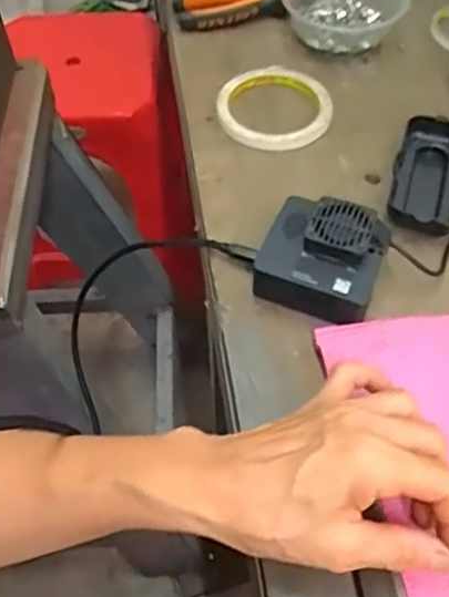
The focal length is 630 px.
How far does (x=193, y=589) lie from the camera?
3.197 ft

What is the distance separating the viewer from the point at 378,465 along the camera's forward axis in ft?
0.933

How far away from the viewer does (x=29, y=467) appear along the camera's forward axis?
12.56 inches

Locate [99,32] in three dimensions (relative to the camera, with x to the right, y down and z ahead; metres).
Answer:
(-0.230, -0.489, 1.116)

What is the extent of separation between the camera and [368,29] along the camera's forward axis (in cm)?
54.9

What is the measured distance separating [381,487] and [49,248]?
922 millimetres

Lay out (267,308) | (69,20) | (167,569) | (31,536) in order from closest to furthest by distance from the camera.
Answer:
(31,536) → (267,308) → (167,569) → (69,20)

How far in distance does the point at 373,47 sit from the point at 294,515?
442 millimetres

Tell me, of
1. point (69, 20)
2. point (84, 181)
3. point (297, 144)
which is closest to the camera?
point (297, 144)

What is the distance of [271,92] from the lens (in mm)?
547

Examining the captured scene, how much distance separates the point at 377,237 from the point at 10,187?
0.322 metres

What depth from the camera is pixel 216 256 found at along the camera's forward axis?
1.469 feet

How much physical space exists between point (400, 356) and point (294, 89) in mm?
275

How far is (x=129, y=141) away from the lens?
0.956 meters

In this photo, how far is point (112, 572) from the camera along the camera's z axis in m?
0.960

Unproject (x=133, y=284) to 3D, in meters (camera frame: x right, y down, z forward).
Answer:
(-0.148, -0.024, 1.017)

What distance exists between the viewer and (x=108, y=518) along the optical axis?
1.032 feet

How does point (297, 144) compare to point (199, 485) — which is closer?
point (199, 485)

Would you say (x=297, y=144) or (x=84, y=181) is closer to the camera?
(x=297, y=144)

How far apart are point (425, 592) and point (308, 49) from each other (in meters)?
0.462

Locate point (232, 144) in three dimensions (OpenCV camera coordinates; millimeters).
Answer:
(7, -129, 515)

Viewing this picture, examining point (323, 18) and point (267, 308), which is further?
point (323, 18)

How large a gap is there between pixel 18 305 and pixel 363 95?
35.5cm
